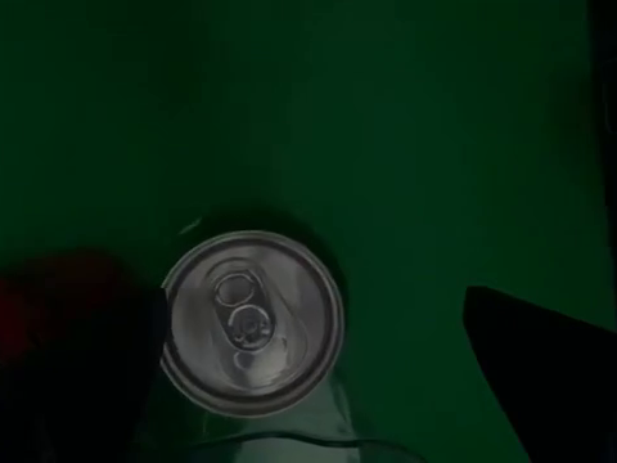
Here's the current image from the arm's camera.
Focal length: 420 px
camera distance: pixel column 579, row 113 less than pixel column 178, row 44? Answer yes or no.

no

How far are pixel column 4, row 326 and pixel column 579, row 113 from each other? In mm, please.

Somewhere around 309 millimeters.

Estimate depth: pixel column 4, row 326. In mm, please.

Roughly 115 millimeters from the viewpoint.

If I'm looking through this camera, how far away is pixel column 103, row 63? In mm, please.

220 millimeters, roughly.

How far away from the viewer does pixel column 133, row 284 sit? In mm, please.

Around 230 millimeters.

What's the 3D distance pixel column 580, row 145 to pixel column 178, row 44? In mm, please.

Roughly 246 millimeters.

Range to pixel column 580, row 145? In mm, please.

Roughly 265 millimeters.

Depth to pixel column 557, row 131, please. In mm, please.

The depth is 263 millimeters.

